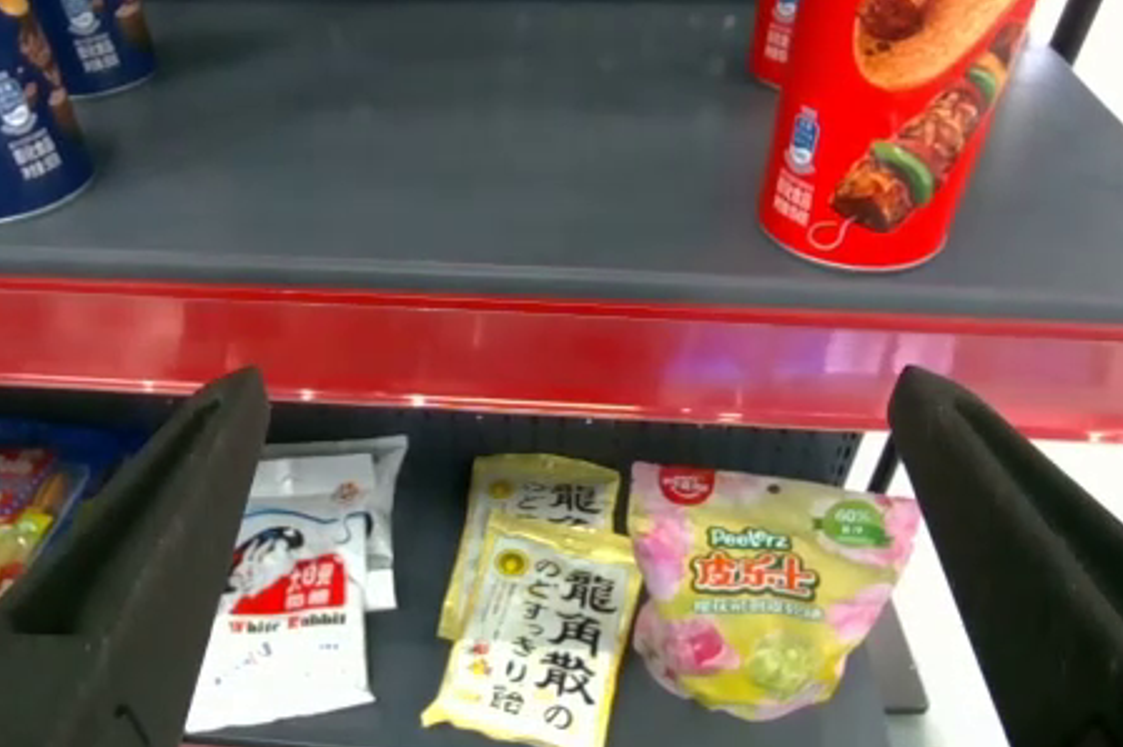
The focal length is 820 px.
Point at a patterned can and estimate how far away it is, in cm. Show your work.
Location: (906, 36)
Edge pixels: (785, 88), (986, 129)
Apparent span = sqrt((986 - 785)^2 + (129 - 88)^2) = 205 px
Real span: about 6.2 cm
Depth = focal length * real span / apparent span = 820 * 6.2 / 205 = 24.8 cm
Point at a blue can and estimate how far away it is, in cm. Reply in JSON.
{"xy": [99, 33], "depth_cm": 39.2}
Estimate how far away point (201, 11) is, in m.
0.497
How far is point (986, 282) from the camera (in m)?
0.272
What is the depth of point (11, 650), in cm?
7.3
